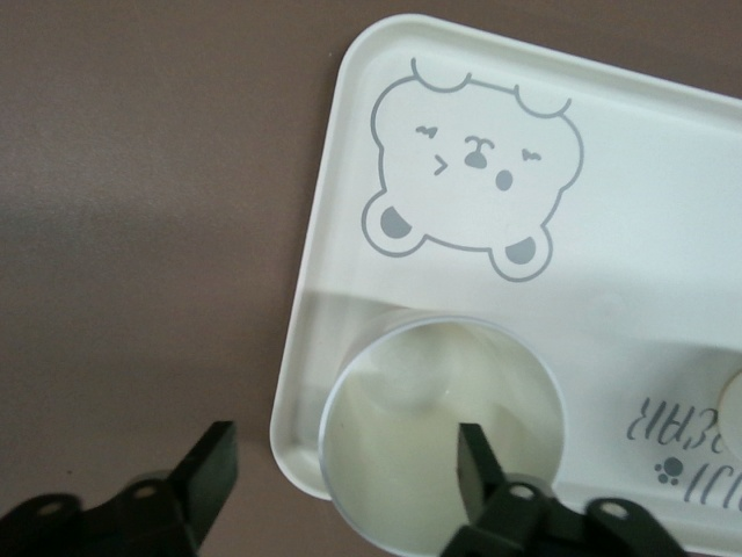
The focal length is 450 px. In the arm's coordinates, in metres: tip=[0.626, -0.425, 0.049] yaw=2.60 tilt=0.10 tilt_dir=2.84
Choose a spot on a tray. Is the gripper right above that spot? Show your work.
Tray: at (547, 194)
Spot straight below the gripper: (346, 453)
Error right in the image: about 0.101 m
Error up in the image: about 0.099 m
Image right, in the arm's axes = (cos(yaw), sin(yaw)) = (cos(2.60), sin(2.60)) = (-0.857, 0.516)
Image up, in the arm's axes = (-sin(yaw), cos(yaw)) = (-0.516, -0.857)
Move = error right * image right + error up * image up = 0.101 * (-0.857, 0.516) + 0.099 * (-0.516, -0.857) = (-0.138, -0.033) m
New position = tip + move = (0.626, -0.425) + (-0.138, -0.033) = (0.488, -0.458) m
Distance to move = sqrt((-0.138)^2 + (-0.033)^2) = 0.142 m
Lined up (within 0.02 m)? 0.142 >= 0.02, so no
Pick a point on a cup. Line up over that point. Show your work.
Cup: at (434, 371)
Spot straight below the gripper: (346, 453)
Error right in the image: about 0.044 m
Error up in the image: about 0.016 m
Image right, in the arm's axes = (cos(yaw), sin(yaw)) = (cos(2.60), sin(2.60)) = (-0.857, 0.516)
Image up, in the arm's axes = (-sin(yaw), cos(yaw)) = (-0.516, -0.857)
Move = error right * image right + error up * image up = 0.044 * (-0.857, 0.516) + 0.016 * (-0.516, -0.857) = (-0.046, 0.009) m
New position = tip + move = (0.626, -0.425) + (-0.046, 0.009) = (0.580, -0.416) m
Distance to move = sqrt((-0.046)^2 + 0.009^2) = 0.047 m
Lined up already (within 0.02 m)? 0.047 >= 0.02, so no
